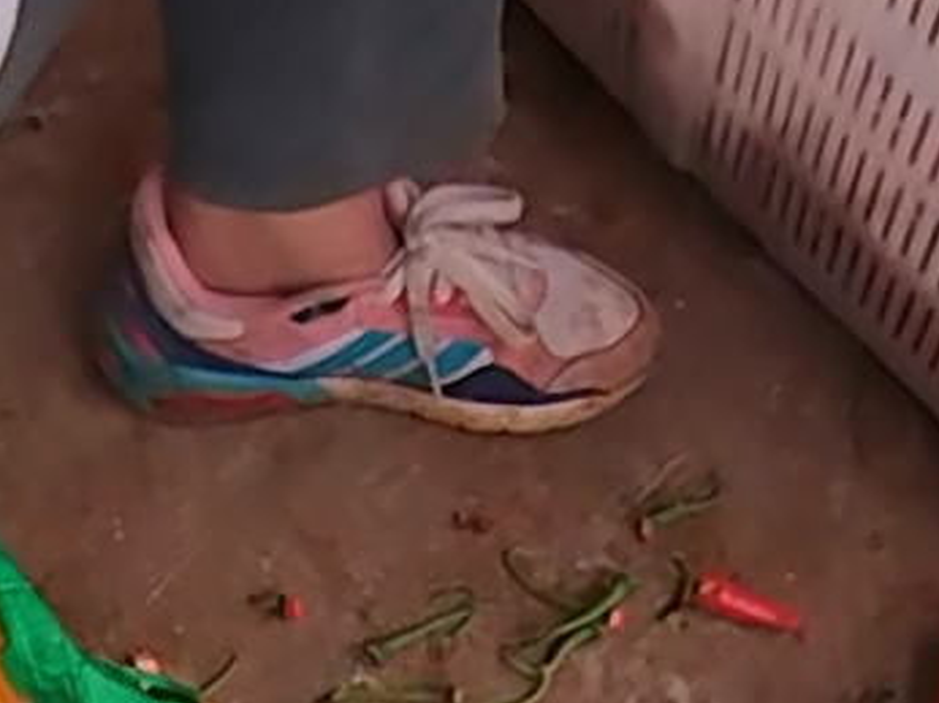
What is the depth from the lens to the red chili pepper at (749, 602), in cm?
64.9
